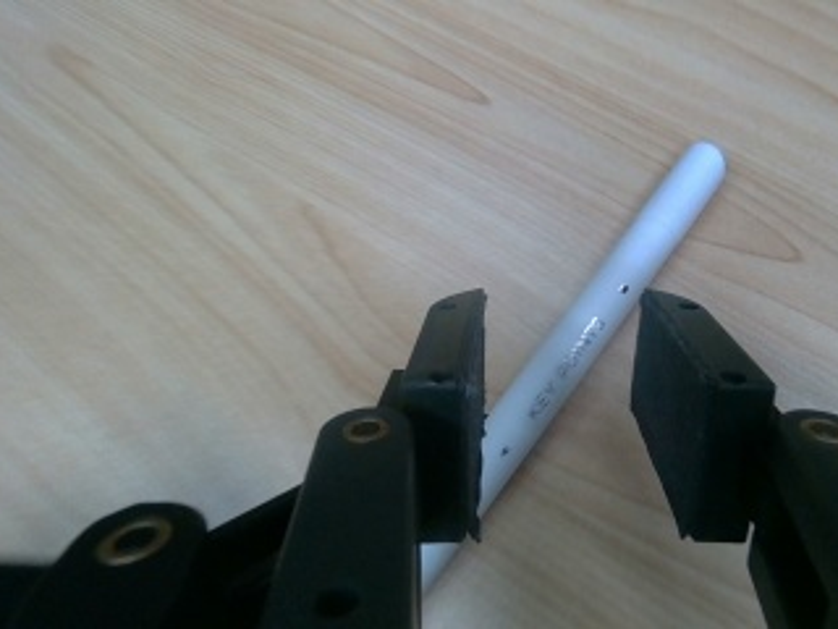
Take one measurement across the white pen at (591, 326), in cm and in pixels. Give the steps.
True size: about 1.1 cm
Edge pixels: (569, 310), (608, 338)
Size in the image = sqrt((608 - 569)^2 + (338 - 310)^2) = 48 px
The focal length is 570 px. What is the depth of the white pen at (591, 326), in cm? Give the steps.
Depth = focal length * true size / size in the image = 570 * 1.1 / 48 = 13.1 cm
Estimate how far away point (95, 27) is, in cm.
19.5
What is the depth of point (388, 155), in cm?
16.8
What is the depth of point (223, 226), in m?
0.165
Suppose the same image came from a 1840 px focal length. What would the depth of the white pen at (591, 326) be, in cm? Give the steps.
Depth = focal length * true size / size in the image = 1840 * 1.1 / 48 = 42.2 cm
